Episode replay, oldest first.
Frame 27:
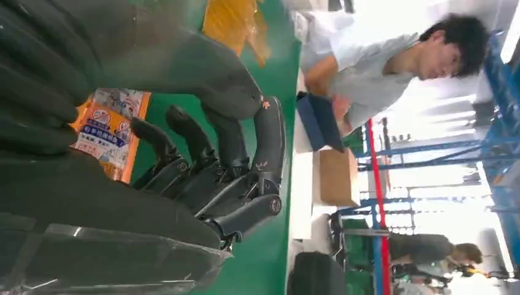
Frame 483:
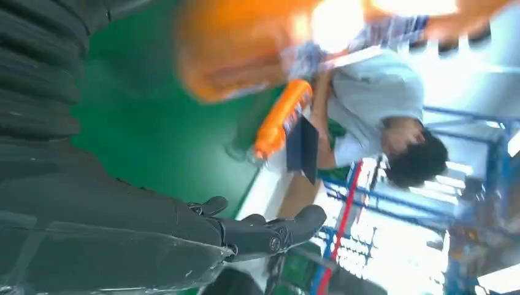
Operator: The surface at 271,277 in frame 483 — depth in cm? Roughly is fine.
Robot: The depth is 107 centimetres.
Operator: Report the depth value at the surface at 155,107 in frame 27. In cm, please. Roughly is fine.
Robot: It's about 37 centimetres away.
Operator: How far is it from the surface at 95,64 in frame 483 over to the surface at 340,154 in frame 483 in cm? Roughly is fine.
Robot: About 111 centimetres, straight-line.
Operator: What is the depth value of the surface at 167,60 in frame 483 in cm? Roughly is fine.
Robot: It's about 39 centimetres away.
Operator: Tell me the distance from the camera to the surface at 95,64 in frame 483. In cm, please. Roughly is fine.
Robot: Close to 30 centimetres.
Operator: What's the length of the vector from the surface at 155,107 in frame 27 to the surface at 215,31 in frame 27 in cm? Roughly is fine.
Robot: Just about 21 centimetres.
